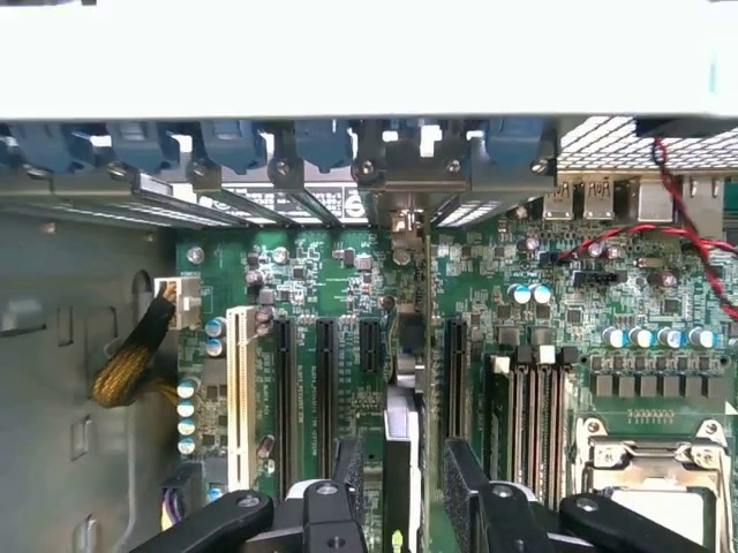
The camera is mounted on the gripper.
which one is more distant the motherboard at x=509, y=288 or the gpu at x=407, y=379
The motherboard is the more distant one.
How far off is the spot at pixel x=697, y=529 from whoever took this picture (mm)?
I'd say 212 millimeters.
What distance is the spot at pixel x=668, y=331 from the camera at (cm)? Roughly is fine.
Looks like 21 centimeters.
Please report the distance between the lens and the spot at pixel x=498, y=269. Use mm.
I'd say 218 millimeters.
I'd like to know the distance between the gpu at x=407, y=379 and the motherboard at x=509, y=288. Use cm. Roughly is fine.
8 centimeters
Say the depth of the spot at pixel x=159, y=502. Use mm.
206 millimeters.
